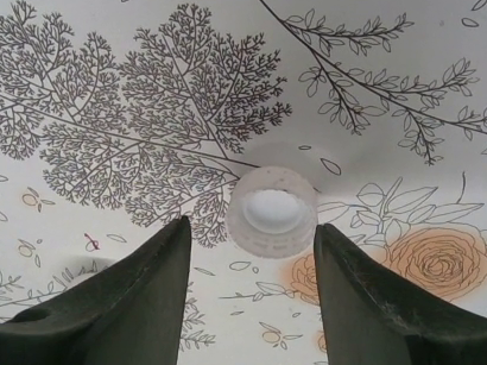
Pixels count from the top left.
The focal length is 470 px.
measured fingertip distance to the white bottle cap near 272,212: 1.2 cm
